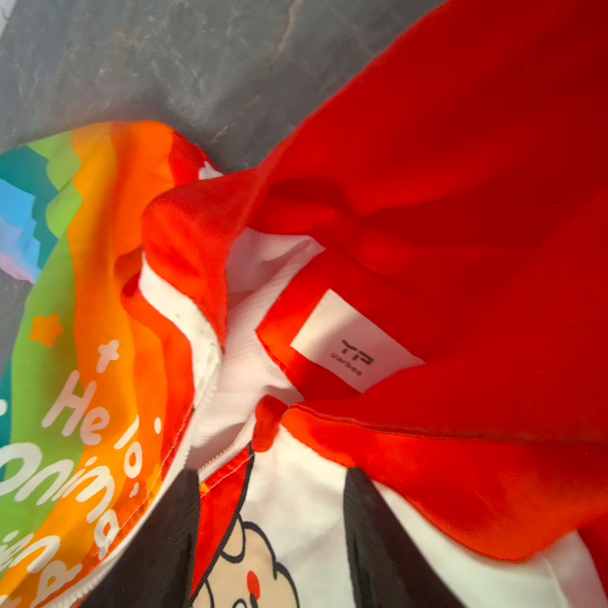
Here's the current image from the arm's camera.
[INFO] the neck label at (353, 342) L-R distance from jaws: 3.5 cm to the right
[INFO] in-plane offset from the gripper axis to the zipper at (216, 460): 2.7 cm to the left, then 6.6 cm down
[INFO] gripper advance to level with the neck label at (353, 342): 5.2 cm
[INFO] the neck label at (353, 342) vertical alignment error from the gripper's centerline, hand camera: 0.9 cm up
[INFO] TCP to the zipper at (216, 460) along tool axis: 6.1 cm
